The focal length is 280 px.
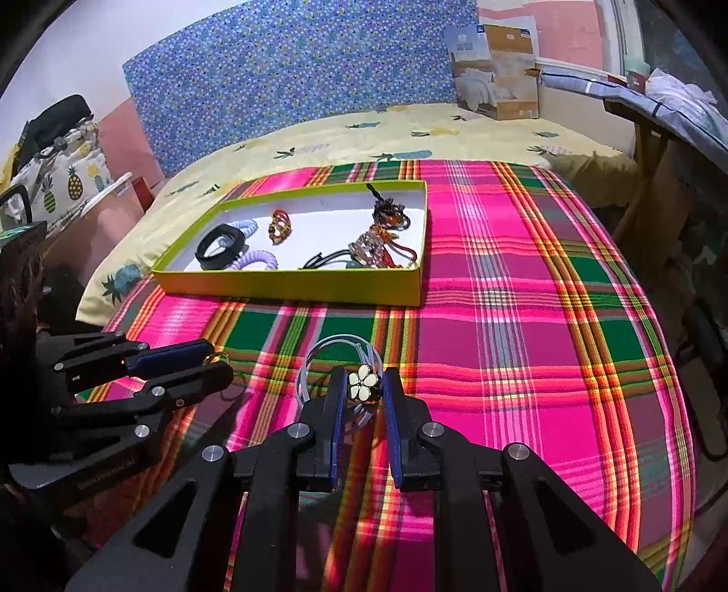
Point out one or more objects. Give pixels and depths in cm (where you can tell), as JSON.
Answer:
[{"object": "cardboard package", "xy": [498, 73]}, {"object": "plaid cloth", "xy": [523, 319], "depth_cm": 17.0}, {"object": "yellow pineapple sheet", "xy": [410, 132], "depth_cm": 86.0}, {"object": "pineapple-print bag", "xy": [59, 182]}, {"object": "pale grey hair tie", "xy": [335, 360]}]

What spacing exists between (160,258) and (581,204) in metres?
0.51

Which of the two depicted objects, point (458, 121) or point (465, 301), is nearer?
point (465, 301)

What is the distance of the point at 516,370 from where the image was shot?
0.15 metres

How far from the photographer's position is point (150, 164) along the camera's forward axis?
1.07 metres

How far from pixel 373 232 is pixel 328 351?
0.13 metres

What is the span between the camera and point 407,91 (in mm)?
1176

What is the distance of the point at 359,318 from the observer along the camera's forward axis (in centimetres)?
19.5

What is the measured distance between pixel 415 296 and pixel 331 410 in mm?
113

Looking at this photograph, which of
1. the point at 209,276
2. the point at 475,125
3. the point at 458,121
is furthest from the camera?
the point at 458,121

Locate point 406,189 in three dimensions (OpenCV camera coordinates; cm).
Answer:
(4.7, -12.3, 27.7)

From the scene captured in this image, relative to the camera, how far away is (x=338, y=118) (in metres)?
1.18

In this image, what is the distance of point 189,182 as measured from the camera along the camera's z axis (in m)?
0.94

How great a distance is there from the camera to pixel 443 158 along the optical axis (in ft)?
1.98

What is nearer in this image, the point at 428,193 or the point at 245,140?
the point at 428,193

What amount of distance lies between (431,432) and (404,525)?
6.7cm

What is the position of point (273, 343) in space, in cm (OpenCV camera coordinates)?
(-6.3, 2.6, 19.1)

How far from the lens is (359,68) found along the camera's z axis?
1.04 m
